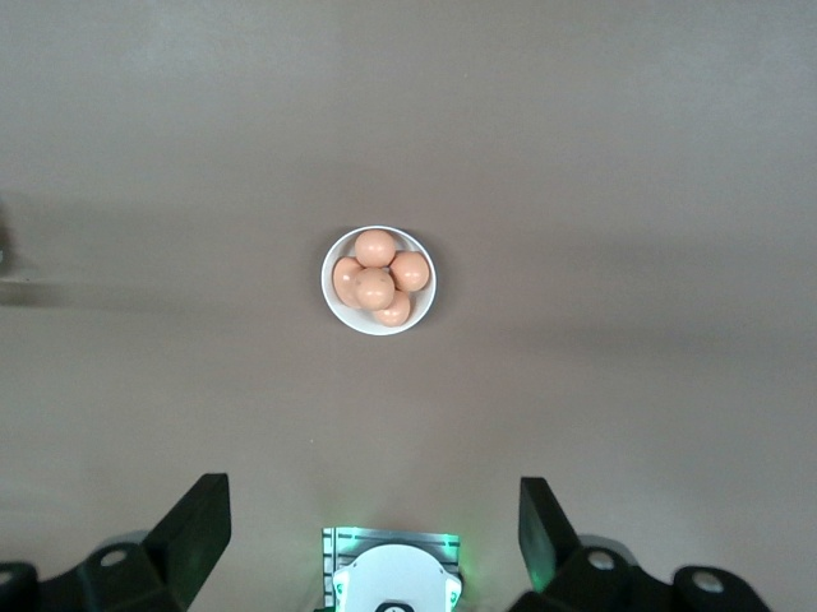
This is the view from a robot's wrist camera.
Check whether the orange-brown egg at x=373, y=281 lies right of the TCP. no
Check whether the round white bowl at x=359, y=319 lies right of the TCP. no
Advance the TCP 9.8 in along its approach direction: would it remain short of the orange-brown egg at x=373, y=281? yes
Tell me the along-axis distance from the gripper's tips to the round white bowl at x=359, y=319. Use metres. 0.382 m
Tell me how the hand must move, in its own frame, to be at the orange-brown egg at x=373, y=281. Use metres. left by 0.024 m; up by 0.048 m; forward by 0.328 m
